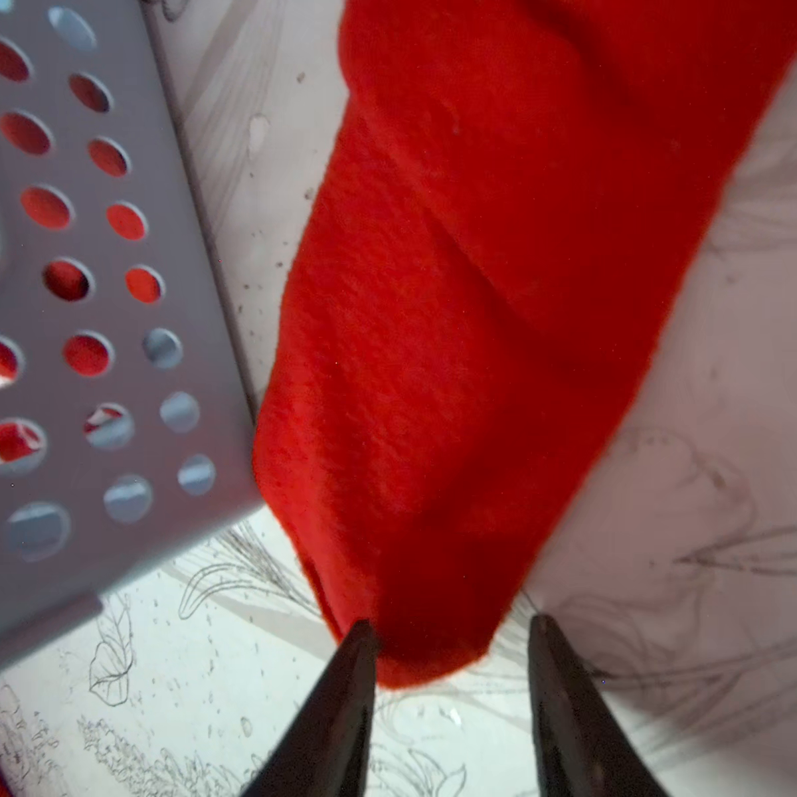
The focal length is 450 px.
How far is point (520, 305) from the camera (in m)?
0.081
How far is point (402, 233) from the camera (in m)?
0.088
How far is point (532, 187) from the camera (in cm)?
7.6
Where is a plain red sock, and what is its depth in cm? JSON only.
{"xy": [481, 310], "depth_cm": 8.3}
